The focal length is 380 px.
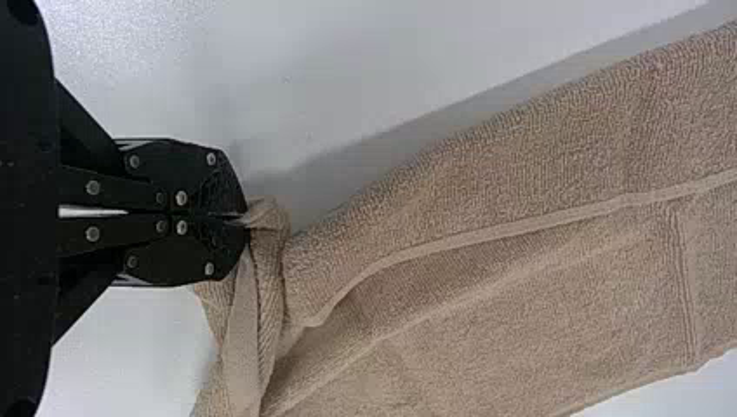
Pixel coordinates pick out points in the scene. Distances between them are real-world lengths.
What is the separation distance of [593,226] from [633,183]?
0.037m

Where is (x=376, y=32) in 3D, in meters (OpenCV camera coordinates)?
(0.001, -0.101, 0.218)

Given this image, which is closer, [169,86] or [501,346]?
[169,86]

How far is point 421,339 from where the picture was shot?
0.865 feet

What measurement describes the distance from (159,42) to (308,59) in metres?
0.083

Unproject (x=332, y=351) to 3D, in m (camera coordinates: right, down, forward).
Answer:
(-0.027, 0.094, 0.244)

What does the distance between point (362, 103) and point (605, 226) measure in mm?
175

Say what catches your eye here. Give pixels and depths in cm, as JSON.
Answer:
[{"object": "towel", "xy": [522, 242], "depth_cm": 24.0}]

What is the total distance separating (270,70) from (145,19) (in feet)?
0.231

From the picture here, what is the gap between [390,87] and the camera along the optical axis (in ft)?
0.748

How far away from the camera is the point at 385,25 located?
0.217 meters

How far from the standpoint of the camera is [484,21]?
0.728 feet

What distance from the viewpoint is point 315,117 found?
0.229 meters

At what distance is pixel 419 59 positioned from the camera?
0.225 metres

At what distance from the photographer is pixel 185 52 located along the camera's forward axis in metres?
0.211

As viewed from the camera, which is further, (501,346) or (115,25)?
(501,346)

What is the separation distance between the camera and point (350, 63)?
0.221m
